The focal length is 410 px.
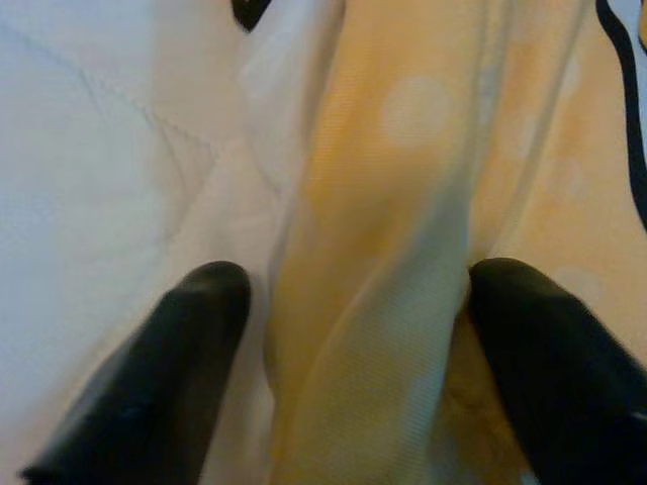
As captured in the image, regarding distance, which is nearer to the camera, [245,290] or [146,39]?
[245,290]

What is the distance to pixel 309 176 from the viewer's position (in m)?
0.083

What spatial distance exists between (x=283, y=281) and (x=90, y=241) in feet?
0.175

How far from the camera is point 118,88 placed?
11.8 centimetres

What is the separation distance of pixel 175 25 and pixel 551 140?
116 mm

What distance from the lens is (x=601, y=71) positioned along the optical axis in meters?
0.113

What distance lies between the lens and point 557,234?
0.109m

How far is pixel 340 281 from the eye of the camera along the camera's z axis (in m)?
0.076

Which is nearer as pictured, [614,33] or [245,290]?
[245,290]

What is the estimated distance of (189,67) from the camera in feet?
0.404

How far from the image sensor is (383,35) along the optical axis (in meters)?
0.080

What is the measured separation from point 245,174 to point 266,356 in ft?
0.164

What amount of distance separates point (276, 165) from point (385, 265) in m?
0.045

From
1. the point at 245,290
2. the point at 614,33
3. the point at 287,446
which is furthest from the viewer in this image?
the point at 614,33

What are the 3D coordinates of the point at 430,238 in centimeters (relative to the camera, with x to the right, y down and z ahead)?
(1.9, -0.1, 7.6)

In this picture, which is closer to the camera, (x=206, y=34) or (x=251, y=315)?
(x=251, y=315)

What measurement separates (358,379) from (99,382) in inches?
1.53

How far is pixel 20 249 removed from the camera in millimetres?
99

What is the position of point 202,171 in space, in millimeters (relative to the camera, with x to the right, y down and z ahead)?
(-35, -20, 115)

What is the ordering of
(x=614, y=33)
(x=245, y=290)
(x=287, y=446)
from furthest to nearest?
(x=614, y=33), (x=245, y=290), (x=287, y=446)

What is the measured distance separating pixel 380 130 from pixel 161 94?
7.6 centimetres

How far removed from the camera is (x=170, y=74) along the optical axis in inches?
4.79

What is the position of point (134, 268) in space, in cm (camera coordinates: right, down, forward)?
(-4.8, 0.6, 10.4)
